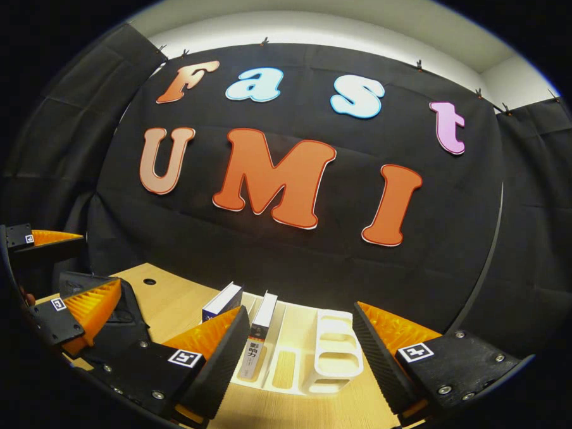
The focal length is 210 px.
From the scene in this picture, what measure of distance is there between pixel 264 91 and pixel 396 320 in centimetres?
79.1

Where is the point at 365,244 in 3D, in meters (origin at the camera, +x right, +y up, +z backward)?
(0.254, -0.109, -0.611)

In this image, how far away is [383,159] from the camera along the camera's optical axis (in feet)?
1.852

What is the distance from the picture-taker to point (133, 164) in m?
0.700

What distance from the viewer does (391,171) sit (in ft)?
1.847

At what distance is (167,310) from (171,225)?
36.8 centimetres

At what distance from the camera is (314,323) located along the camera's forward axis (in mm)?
411

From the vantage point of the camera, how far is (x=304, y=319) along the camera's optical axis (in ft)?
1.442

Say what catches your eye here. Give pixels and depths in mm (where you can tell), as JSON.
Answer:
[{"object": "bag", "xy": [125, 326]}, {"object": "white bookshelf rack", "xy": [337, 355], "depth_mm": 297}, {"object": "wooden table", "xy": [173, 295], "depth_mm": 607}]

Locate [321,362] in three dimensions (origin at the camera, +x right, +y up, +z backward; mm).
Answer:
(61, -306, -274)

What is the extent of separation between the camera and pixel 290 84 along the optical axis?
60.0cm

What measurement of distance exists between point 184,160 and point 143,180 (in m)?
0.248

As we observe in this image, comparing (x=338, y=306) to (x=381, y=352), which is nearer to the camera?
(x=381, y=352)

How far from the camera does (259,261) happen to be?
678 mm

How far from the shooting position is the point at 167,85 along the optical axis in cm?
66.4

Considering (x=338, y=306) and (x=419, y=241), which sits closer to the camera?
(x=419, y=241)

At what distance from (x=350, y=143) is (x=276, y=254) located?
47.0 cm
